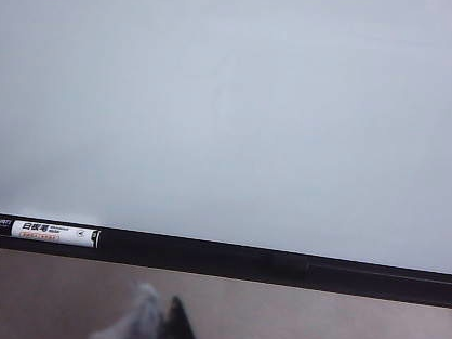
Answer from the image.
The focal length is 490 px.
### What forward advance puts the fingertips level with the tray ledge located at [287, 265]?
Around 10.6 inches forward.

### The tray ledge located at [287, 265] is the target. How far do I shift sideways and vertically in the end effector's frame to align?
The gripper should go 3.1 inches to the right and 10.2 inches down.

